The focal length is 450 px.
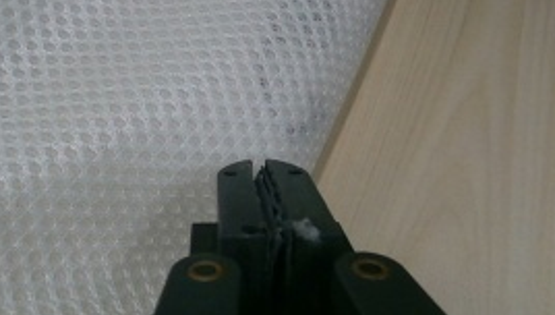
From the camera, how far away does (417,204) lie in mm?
142

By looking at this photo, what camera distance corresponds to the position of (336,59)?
0.16 meters

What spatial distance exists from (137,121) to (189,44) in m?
0.04

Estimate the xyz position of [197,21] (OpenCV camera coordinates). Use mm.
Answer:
(-29, -48, 158)

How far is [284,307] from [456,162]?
93 mm

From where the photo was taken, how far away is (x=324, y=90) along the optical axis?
0.504 ft

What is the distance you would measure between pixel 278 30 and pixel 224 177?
0.248ft

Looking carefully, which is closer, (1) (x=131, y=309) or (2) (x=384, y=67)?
(1) (x=131, y=309)

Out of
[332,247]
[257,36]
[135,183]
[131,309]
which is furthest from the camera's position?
[257,36]

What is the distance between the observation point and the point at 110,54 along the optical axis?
14.6 centimetres

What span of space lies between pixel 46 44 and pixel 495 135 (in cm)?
15.2

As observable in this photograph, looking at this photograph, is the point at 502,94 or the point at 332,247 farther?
the point at 502,94

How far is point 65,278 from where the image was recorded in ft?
0.38

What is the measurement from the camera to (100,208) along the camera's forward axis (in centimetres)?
12.7

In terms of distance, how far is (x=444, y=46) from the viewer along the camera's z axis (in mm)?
168

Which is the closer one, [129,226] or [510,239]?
[129,226]

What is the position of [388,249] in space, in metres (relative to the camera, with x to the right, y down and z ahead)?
(0.032, 0.027, 0.135)

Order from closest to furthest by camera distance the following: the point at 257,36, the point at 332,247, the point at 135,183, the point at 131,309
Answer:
the point at 332,247, the point at 131,309, the point at 135,183, the point at 257,36

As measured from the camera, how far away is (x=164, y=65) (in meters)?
0.15

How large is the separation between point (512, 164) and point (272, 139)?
7.8 centimetres

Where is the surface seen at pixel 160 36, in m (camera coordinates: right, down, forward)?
(-0.041, -0.042, 0.153)

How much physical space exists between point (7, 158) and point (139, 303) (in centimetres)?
6.2

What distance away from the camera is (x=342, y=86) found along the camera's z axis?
0.508ft
